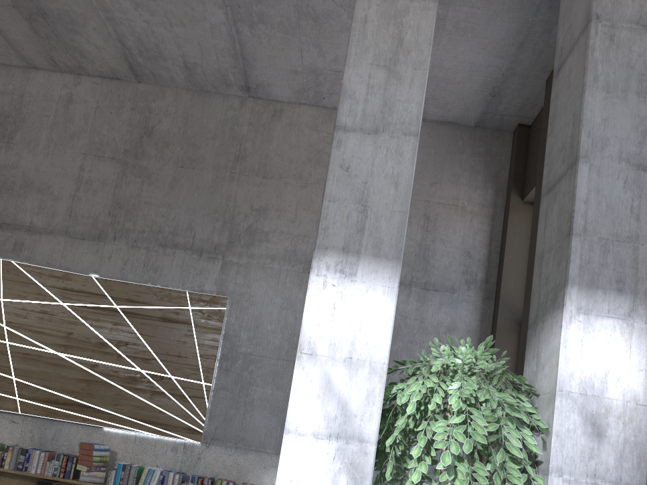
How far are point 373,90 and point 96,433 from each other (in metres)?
4.58

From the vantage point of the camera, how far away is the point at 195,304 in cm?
609

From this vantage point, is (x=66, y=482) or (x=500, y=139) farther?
(x=500, y=139)

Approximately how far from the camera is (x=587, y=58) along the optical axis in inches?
118

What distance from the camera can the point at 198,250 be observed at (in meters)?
6.30

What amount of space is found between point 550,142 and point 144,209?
4467 millimetres

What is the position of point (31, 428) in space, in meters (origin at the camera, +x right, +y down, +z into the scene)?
(-2.97, 1.88, 5.73)

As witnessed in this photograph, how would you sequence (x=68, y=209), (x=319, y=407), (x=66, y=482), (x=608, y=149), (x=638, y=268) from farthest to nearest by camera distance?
(x=68, y=209) > (x=66, y=482) > (x=608, y=149) > (x=638, y=268) > (x=319, y=407)

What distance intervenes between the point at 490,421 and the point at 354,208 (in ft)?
3.70

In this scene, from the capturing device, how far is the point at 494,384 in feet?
8.66

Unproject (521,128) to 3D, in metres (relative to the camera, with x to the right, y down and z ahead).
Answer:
(2.09, -1.18, 6.47)

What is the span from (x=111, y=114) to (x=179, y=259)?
188cm

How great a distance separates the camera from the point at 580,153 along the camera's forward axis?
2.84 meters

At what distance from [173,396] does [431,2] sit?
14.2ft

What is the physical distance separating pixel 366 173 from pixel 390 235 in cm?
32

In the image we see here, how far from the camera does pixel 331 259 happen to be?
2.70 meters

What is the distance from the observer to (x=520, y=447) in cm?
233

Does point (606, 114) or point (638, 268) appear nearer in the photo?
point (638, 268)

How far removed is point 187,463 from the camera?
5.60 meters

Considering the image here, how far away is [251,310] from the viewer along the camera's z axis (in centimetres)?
609

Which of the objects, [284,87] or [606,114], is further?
[284,87]

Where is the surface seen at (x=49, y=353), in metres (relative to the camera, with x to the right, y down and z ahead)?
(-2.79, 1.12, 5.86)

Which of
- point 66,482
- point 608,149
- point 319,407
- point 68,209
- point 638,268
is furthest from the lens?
point 68,209
